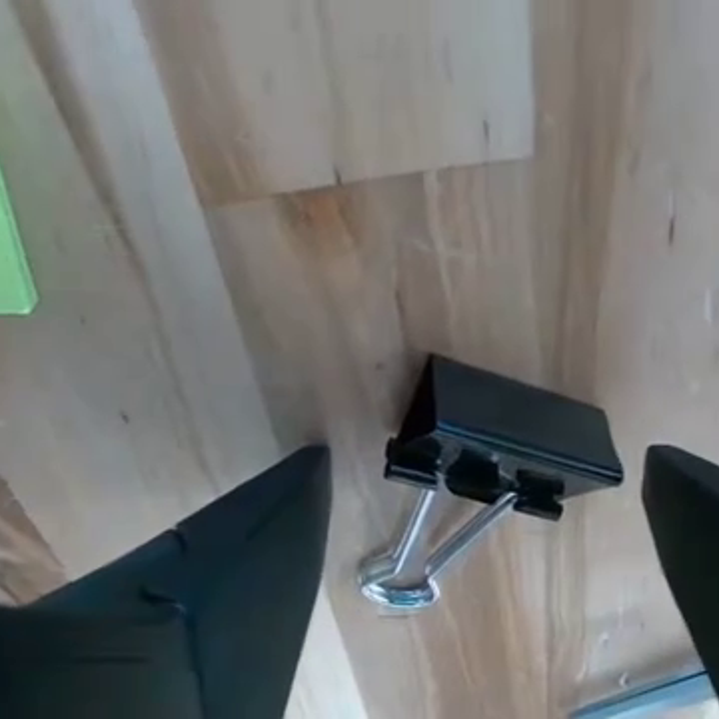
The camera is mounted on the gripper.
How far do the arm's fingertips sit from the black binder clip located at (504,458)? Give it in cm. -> 1.5
